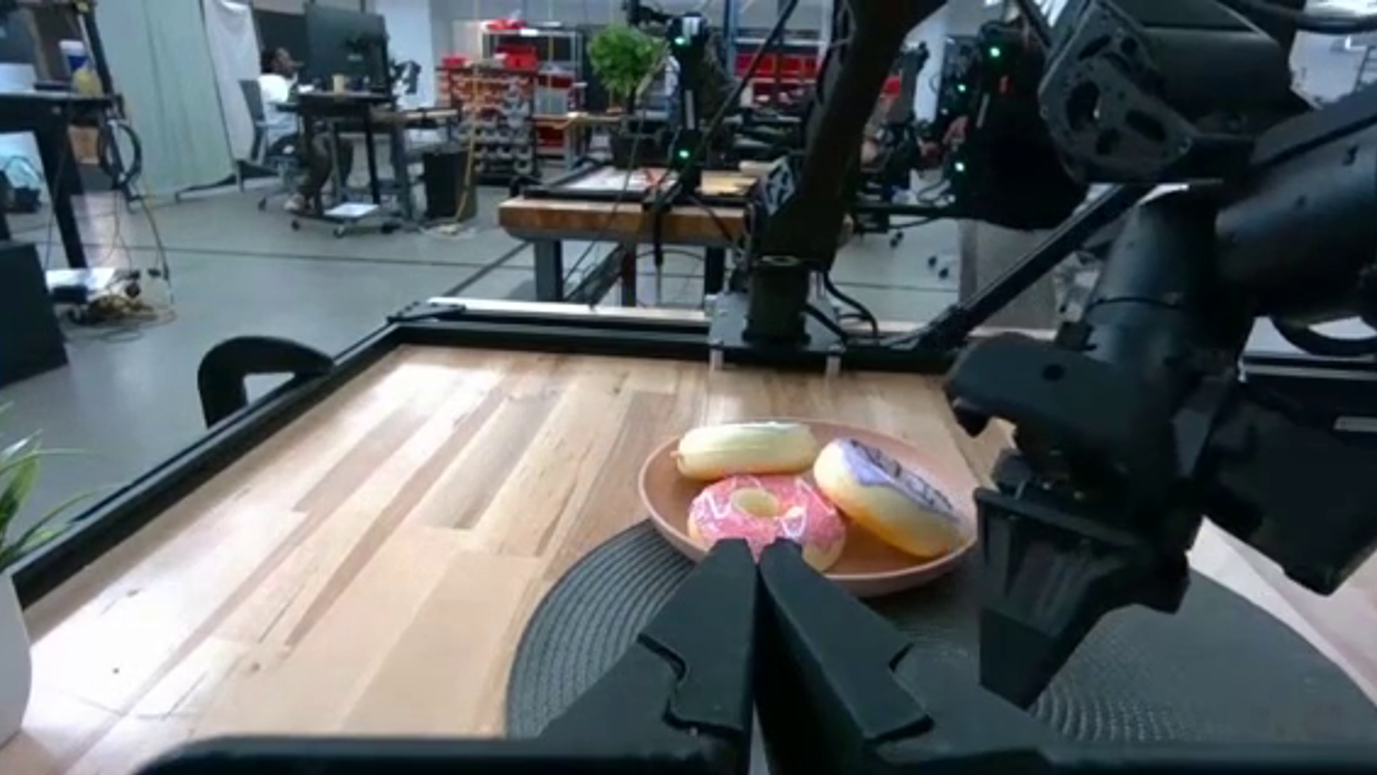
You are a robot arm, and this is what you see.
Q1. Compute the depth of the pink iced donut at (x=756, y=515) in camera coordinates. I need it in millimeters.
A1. Roughly 398 millimeters from the viewpoint.

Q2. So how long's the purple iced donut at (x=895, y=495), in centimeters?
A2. It measures roughly 8.6 centimeters.

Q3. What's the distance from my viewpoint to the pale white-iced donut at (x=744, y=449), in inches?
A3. Roughly 17.6 inches from the viewpoint.

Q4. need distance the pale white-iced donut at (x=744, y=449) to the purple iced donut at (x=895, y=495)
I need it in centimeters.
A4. That's roughly 9.2 centimeters.

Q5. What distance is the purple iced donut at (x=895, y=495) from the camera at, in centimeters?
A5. 39.6 centimeters.

